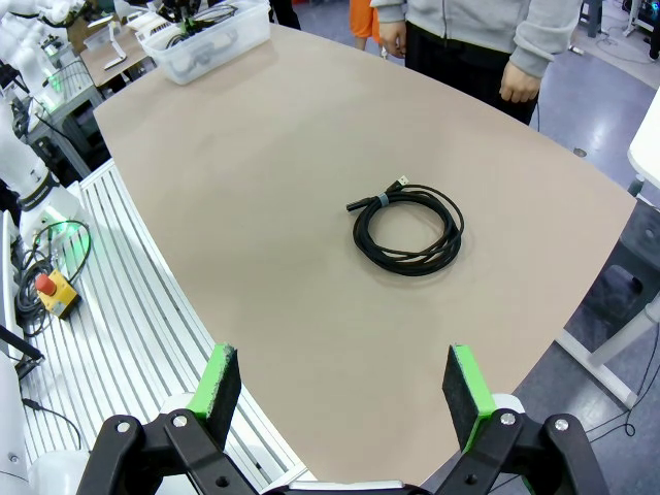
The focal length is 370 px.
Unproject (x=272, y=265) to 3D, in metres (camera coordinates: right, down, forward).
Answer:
(-0.077, 0.013, 0.480)

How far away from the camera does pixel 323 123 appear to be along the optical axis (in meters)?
0.633

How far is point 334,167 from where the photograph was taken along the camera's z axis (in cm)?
56.5

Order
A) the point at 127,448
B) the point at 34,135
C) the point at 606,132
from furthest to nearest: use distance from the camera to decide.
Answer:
the point at 606,132, the point at 34,135, the point at 127,448

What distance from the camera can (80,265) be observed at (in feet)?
2.447

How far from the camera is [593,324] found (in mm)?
1150

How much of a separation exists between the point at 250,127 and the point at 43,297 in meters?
0.570

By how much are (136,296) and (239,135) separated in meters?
0.378

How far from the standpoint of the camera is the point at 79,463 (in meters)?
0.284

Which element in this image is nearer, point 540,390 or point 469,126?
point 469,126

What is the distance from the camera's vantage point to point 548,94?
6.614ft

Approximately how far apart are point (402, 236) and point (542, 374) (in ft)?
3.345

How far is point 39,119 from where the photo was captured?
1.387m

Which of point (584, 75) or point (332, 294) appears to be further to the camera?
point (584, 75)

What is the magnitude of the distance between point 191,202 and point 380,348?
382mm

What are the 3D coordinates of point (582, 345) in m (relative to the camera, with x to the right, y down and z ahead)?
(0.887, 0.321, 1.089)

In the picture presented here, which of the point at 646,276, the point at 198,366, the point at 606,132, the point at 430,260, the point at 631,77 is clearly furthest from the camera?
the point at 631,77

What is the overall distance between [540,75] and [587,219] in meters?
0.438

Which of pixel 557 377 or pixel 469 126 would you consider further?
pixel 557 377

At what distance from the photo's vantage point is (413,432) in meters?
0.341

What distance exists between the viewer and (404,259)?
448 mm

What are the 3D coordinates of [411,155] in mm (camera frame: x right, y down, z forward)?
(123, -155, 554)

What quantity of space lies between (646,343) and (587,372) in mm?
322
